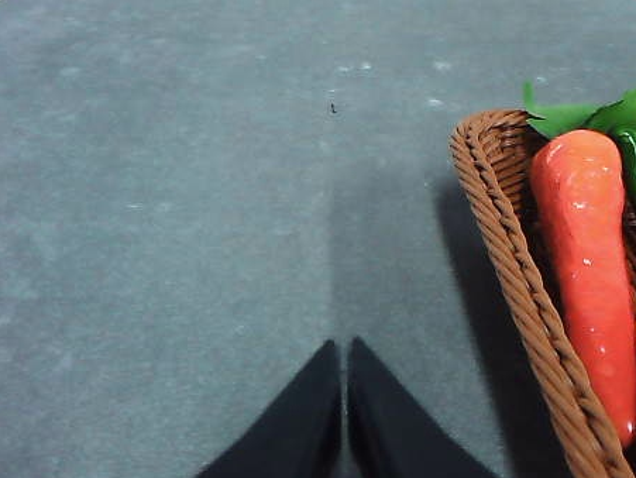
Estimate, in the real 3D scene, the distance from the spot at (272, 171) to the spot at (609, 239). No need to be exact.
The 3D distance between the spot at (272, 171) and the spot at (609, 239) comes to 210 millimetres.
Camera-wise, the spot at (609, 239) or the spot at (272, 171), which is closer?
When the spot at (609, 239) and the spot at (272, 171) are compared by distance to the camera, the closer is the spot at (609, 239).
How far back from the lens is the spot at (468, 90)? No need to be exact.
The distance from the camera to the spot at (468, 90) comes out to 499 millimetres.
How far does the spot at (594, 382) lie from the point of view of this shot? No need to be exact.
Measured from the camera, the spot at (594, 382) is 228 millimetres away.
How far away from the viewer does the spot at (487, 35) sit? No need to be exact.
The spot at (487, 35) lies at roughly 601 millimetres from the camera.
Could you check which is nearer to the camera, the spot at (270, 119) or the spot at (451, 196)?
Checking the spot at (270, 119) against the spot at (451, 196), the one with less depth is the spot at (451, 196).
